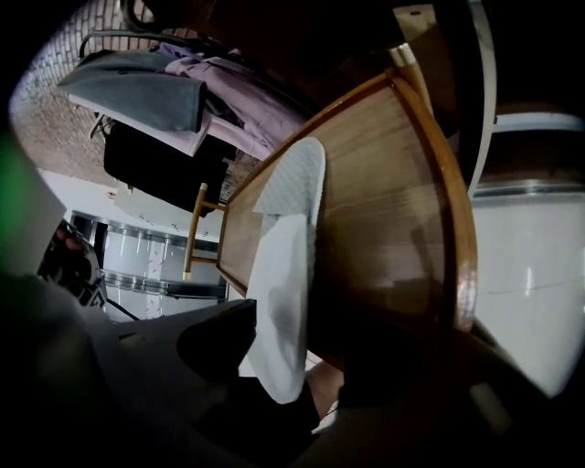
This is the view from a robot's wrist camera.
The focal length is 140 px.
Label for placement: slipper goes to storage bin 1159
**Question:** Quick one: depth of pixel (260, 108)? Tell me briefly.
**Answer:** Looks like 9.6 inches.

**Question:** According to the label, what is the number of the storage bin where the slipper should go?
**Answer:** The slipper should go to storage bin 1159.

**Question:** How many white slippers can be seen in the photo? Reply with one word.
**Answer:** One

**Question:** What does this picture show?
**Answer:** A wide-angle, tilted indoor view shows a white slipper in front of a wooden surface with a rounded, glossy edge, with folded clothes and a pale shiny floor in the background.

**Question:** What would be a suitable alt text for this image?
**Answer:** Gripper's view of a white slipper near a wooden surface, with grey and pinkish clothes behind.

**Question:** What's the z-distance of the point at (394, 184) from the camera? Tell me briefly.
**Answer:** Its depth is about 3.6 inches.

